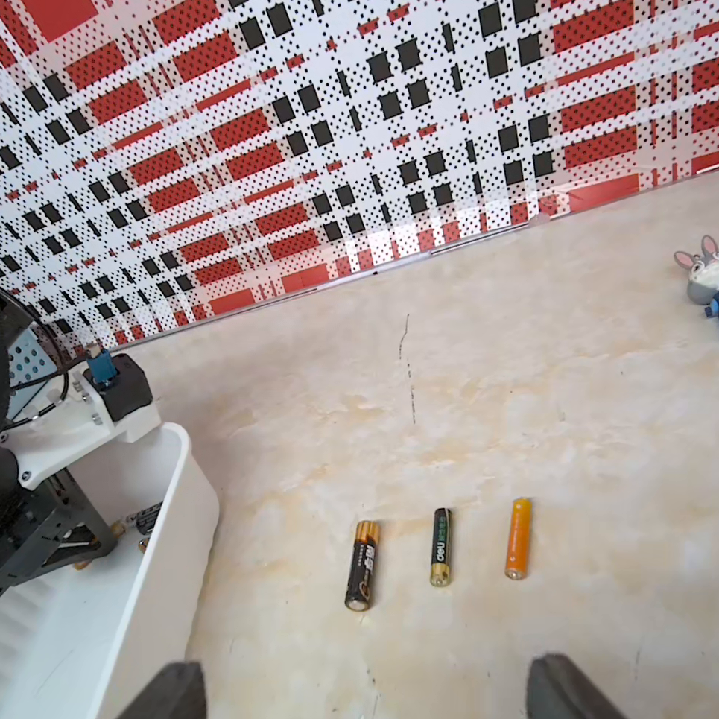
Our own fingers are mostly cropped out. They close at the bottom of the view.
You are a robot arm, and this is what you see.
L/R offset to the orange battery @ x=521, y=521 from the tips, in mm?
The arm's lateral step to align the jaws with the orange battery @ x=521, y=521 is 88 mm to the right.

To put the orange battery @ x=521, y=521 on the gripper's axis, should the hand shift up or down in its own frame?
In gripper coordinates, pointing straight at the orange battery @ x=521, y=521 requires the gripper to move down.

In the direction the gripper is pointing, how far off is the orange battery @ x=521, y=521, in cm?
In the gripper's forward direction, the gap from the tips to the orange battery @ x=521, y=521 measures 16.2 cm.

